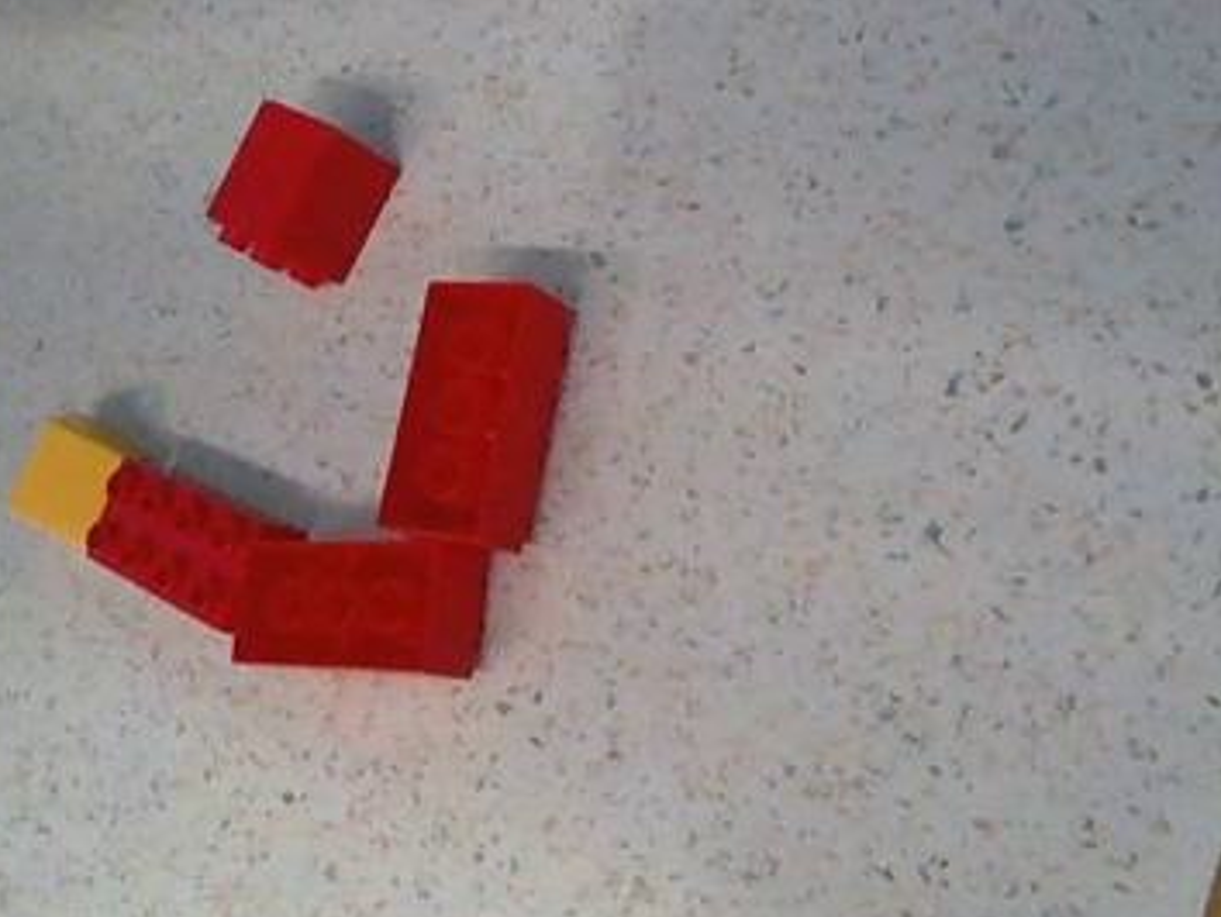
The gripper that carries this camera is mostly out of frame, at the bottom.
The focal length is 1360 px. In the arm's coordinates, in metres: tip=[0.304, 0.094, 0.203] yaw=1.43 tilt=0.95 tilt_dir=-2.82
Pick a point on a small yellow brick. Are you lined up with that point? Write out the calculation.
Small yellow brick: at (70, 480)
Going straight down, the gripper lands at: (1093, 888)
Gap right in the image: about -0.264 m
Gap up in the image: about 0.115 m
Image right, in the arm's axes = (cos(yaw), sin(yaw)) = (cos(1.43), sin(1.43)) = (0.140, 0.990)
Image up, in the arm's axes = (-sin(yaw), cos(yaw)) = (-0.990, 0.140)
Move = gap right * image right + gap up * image up = -0.264 * (0.140, 0.990) + 0.115 * (-0.990, 0.140) = (-0.151, -0.245) m
Goal = tip + move = (0.304, 0.094) + (-0.151, -0.245) = (0.153, -0.151) m
Length of the move = sqrt((-0.151)^2 + (-0.245)^2) = 0.288 m
Lined up (within 0.02 m)? 0.288 >= 0.02, so no
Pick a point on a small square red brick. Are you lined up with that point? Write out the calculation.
Small square red brick: at (305, 194)
Going straight down, the gripper lands at: (1093, 888)
Gap right in the image: about -0.171 m
Gap up in the image: about 0.180 m
Image right, in the arm's axes = (cos(yaw), sin(yaw)) = (cos(1.43), sin(1.43)) = (0.140, 0.990)
Image up, in the arm's axes = (-sin(yaw), cos(yaw)) = (-0.990, 0.140)
Move = gap right * image right + gap up * image up = -0.171 * (0.140, 0.990) + 0.180 * (-0.990, 0.140) = (-0.202, -0.144) m
Goal = tip + move = (0.304, 0.094) + (-0.202, -0.144) = (0.102, -0.050) m
Length of the move = sqrt((-0.202)^2 + (-0.144)^2) = 0.248 m
Lined up (within 0.02 m)? 0.248 >= 0.02, so no
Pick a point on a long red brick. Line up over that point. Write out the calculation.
Long red brick: at (477, 411)
Going straight down, the gripper lands at: (1093, 888)
Gap right in the image: about -0.121 m
Gap up in the image: about 0.109 m
Image right, in the arm's axes = (cos(yaw), sin(yaw)) = (cos(1.43), sin(1.43)) = (0.140, 0.990)
Image up, in the arm's axes = (-sin(yaw), cos(yaw)) = (-0.990, 0.140)
Move = gap right * image right + gap up * image up = -0.121 * (0.140, 0.990) + 0.109 * (-0.990, 0.140) = (-0.125, -0.105) m
Goal = tip + move = (0.304, 0.094) + (-0.125, -0.105) = (0.179, -0.011) m
Length of the move = sqrt((-0.125)^2 + (-0.105)^2) = 0.163 m
Lined up before the move (within 0.02 m)? 0.163 >= 0.02, so no
